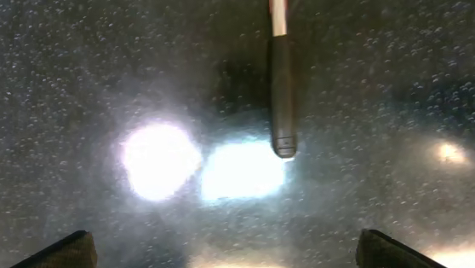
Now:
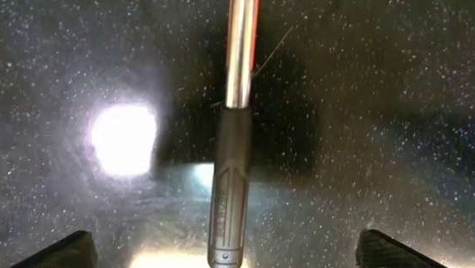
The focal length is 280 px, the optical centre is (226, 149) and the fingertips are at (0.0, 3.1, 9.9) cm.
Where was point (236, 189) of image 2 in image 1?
[287, 91]
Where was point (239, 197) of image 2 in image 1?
[290, 98]
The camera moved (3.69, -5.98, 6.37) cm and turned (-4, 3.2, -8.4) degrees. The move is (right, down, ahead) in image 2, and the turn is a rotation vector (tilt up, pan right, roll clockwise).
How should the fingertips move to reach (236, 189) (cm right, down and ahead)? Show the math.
Same point in image 1: (287, 91)
Lens distortion: small
With the camera's turn undone = (287, 91) rotated by (4, -3.2, 8.4) degrees = (281, 80)
Shift in y = 80 - 189 = -109 px
Pixels from centre = 80 - 149 = -69 px
Depth = (focal length * move down - pixels from centre * move ahead) / shift = (280 * (-5.98) - (-69) * 6.37) / (-109) = (-1674.4 - (-439.53)) / (-109) = -1234.87 / (-109) = 11.3 cm
Right of the camera = (x - centre x) * depth / focal length = (236 - 226) * 11.3 / 280 = 0.4 cm
Down from the camera = (y - centre y) * depth / focal length = (189 - 149) * 11.3 / 280 = 1.6 cm
From the fingertips = (right, down, depth) - fingertips = (0.4, 1.6, 11.3) - (0.0, 3.1, 9.9) = (0.4, -1.5, 1.4) cm
Between the fingers? no
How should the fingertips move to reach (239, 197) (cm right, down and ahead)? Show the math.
Same point in image 1: (290, 98)
Lens distortion: small
With the camera's turn undone = (290, 98) rotated by (4, -3.2, 8.4) degrees = (283, 87)
Shift in y = 87 - 197 = -110 px
Pixels from centre = 87 - 149 = -62 px
Depth = (focal length * move down - pixels from centre * move ahead) / shift = (280 * (-5.98) - (-62) * 6.37) / (-110) = (-1674.4 - (-394.94)) / (-110) = -1279.46 / (-110) = 11.6 cm
Right of the camera = (x - centre x) * depth / focal length = (239 - 226) * 11.6 / 280 = 0.5 cm
Down from the camera = (y - centre y) * depth / focal length = (197 - 149) * 11.6 / 280 = 2.0 cm
From the fingertips = (right, down, depth) - fingertips = (0.5, 2.0, 11.6) - (0.0, 3.1, 9.9) = (0.5, -1.1, 1.7) cm
Between the fingers? no
